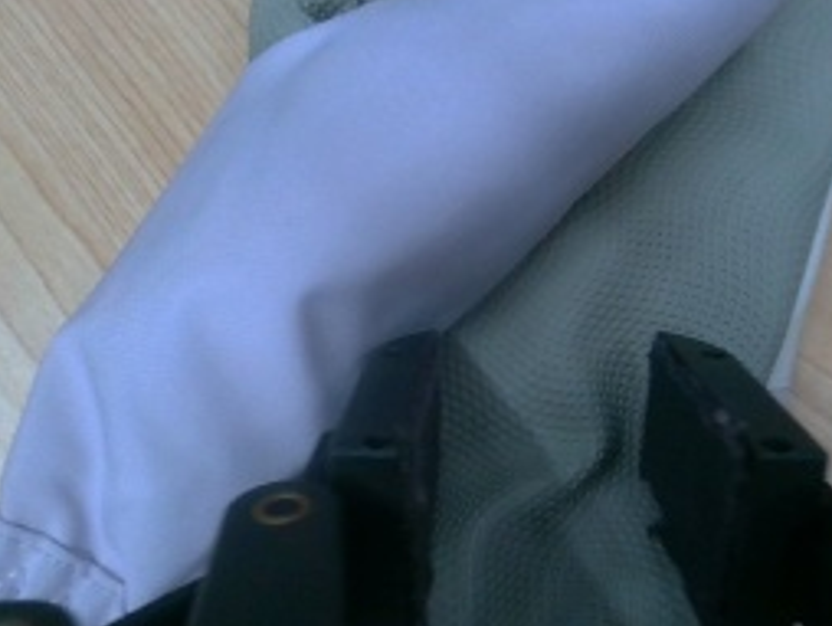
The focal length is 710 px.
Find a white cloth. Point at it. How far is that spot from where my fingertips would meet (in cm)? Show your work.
Where the fingertips would meet: at (530, 404), depth ≈ 11.2 cm
White cloth: at (420, 129), depth ≈ 7.6 cm
Ahead = object depth − fingertip depth = 7.6 − 11.2 = -3.6 cm
Right of the fingertips ≈ -1.4 cm
Down from the fingertips ≈ -3.2 cm
Straight-line distance = √(ahead² + right² + down²) = √((-3.6)² + (-1.4)² + (-3.2)²) = 5.0 cm
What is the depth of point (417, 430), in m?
0.073
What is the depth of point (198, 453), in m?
0.077
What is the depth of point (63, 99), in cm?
14.1
